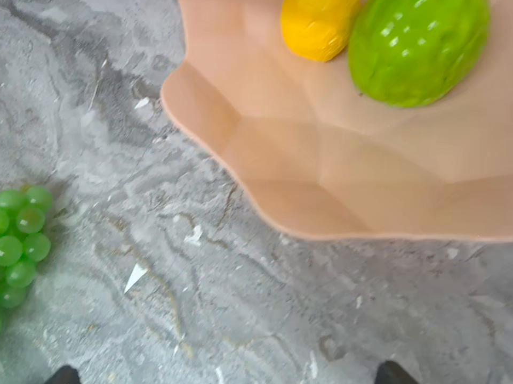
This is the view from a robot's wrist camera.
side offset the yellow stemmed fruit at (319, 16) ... 6 centimeters right
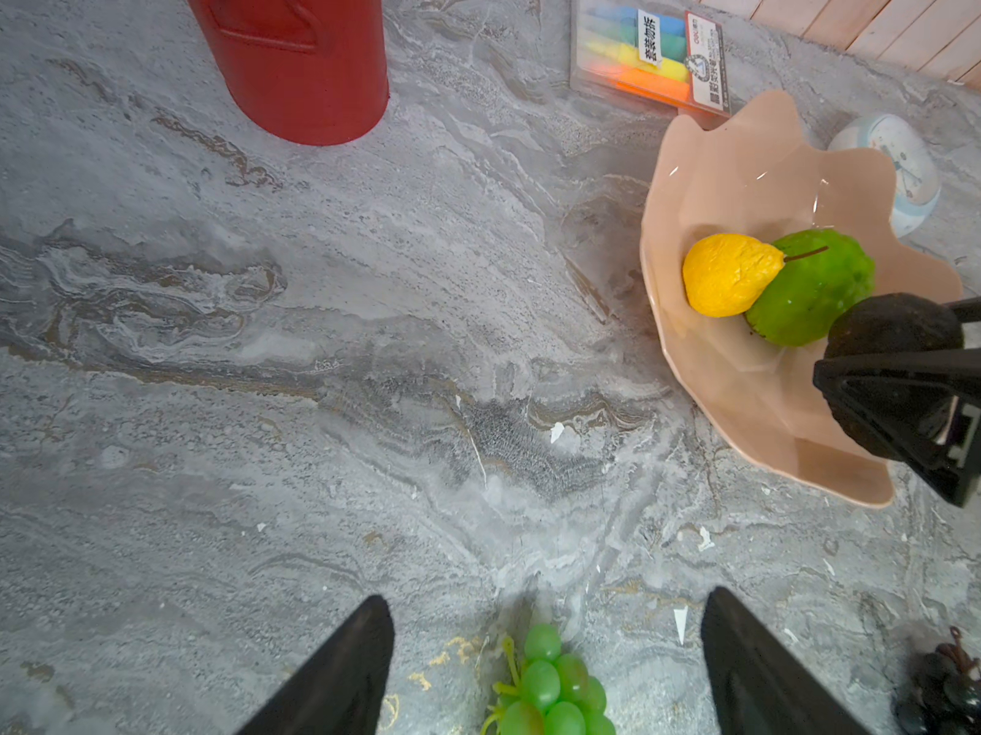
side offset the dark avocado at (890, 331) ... 17 centimeters right
